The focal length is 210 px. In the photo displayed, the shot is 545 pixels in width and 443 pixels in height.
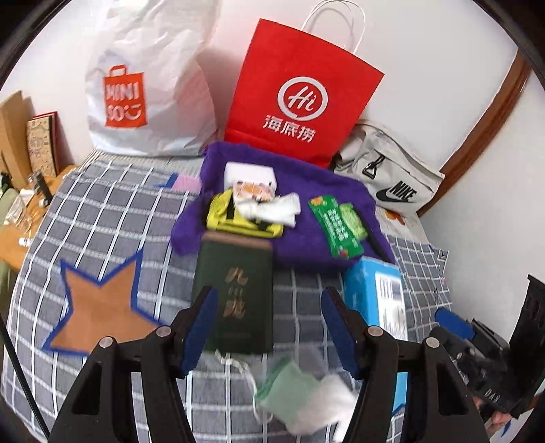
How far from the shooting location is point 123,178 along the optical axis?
269 mm

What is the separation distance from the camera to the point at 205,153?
34.9 cm

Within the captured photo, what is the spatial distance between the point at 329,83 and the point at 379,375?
0.373 meters

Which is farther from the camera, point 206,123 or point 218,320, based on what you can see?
point 206,123

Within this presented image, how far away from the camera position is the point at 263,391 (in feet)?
0.624

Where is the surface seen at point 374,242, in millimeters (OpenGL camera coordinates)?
(192, -11, -349)

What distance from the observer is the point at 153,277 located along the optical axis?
0.216m

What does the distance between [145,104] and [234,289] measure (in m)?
0.267

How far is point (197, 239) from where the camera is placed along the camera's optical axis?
0.232 meters

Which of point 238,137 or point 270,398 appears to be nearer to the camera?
point 270,398

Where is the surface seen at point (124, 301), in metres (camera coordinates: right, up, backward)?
(-0.165, -0.073, -0.188)

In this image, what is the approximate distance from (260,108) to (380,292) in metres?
0.347

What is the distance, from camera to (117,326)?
6.72 inches

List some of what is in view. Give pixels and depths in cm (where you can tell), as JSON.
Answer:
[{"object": "white Miniso bag", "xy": [150, 85], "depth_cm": 18.4}, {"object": "yellow pouch", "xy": [235, 218], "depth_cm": 27.8}, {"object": "checked bedspread", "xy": [112, 211], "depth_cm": 23.9}, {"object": "red paper bag", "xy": [300, 95], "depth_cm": 29.0}, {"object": "purple towel", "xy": [307, 245]}, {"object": "dark green book", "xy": [235, 290], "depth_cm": 18.7}]

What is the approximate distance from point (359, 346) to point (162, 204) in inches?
11.61

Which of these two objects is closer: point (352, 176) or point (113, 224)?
point (113, 224)

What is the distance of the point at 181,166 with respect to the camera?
1.081 feet

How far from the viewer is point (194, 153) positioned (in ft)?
1.101
